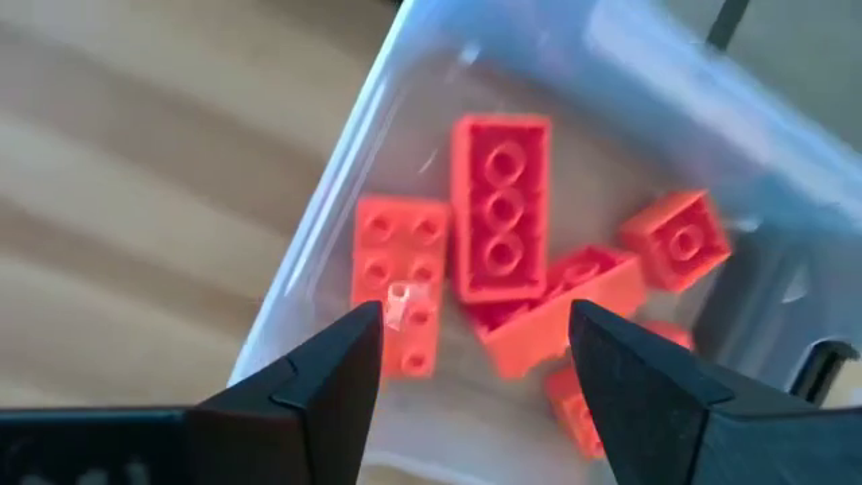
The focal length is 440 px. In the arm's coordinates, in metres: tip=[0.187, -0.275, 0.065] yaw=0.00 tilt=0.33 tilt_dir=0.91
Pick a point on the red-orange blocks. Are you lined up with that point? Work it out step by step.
Red-orange blocks: pixel (501, 221)
Where the gripper would land: (447, 287)
Error right in the picture ≈ 0.018 m
Error up in the picture ≈ 0.022 m
Picture right, in the arm's axes = (cos(yaw), sin(yaw)) = (cos(0.00), sin(0.00)) = (1.000, 0.000)
Picture up, in the arm's axes = (-sin(yaw), cos(yaw)) = (0.000, 1.000)
Move = error right · picture right + error up · picture up = 0.018 · (1.000, 0.000) + 0.022 · (0.000, 1.000) = (0.018, 0.022) m
Goal = tip + move = (0.187, -0.275) + (0.018, 0.022) = (0.205, -0.253) m
Distance to move = √(0.018² + 0.022²) = 0.028 m
Lined up (within 0.02 m)? 0.028 ≥ 0.02, so no
